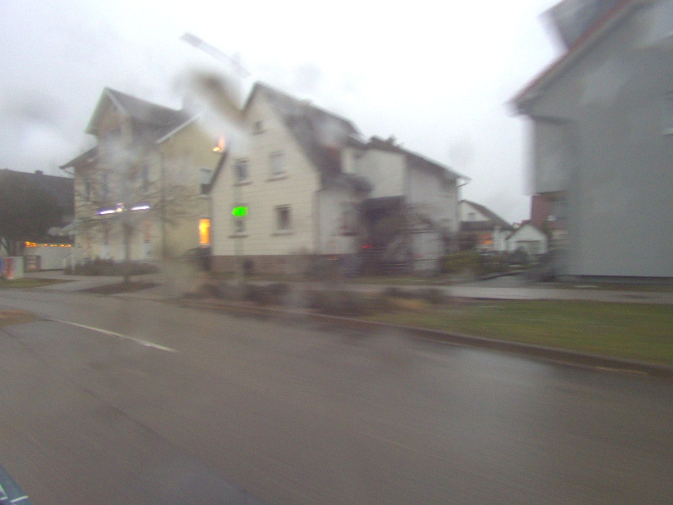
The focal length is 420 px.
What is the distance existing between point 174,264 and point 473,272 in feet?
62.0

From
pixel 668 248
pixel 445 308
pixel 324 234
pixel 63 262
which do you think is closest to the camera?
pixel 445 308

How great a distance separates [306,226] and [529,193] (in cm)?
1019

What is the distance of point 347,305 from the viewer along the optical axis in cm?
1008

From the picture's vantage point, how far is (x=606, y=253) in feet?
43.6

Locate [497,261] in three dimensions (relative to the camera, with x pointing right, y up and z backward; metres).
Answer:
(8.02, -0.43, -21.42)

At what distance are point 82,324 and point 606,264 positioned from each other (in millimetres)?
14787

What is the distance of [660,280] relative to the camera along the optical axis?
41.2ft

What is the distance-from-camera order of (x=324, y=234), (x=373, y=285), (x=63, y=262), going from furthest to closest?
(x=63, y=262) → (x=324, y=234) → (x=373, y=285)

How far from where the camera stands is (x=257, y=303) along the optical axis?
11990 mm

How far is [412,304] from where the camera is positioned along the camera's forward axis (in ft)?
33.0

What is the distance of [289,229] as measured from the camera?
22162mm

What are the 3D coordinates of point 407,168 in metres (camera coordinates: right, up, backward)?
(3.78, 4.35, -22.87)

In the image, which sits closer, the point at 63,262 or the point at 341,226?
the point at 341,226

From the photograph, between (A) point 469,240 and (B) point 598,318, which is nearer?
(B) point 598,318

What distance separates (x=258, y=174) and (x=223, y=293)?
9613mm

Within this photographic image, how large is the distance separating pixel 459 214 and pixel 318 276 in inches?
728

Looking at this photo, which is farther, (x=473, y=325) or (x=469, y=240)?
(x=469, y=240)

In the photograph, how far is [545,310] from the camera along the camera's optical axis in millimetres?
9009

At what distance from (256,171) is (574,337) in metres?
18.6

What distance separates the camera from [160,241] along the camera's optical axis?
90.8 ft

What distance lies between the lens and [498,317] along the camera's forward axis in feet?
29.1

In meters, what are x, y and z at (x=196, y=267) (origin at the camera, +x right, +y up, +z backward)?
(-9.17, -0.91, -27.39)
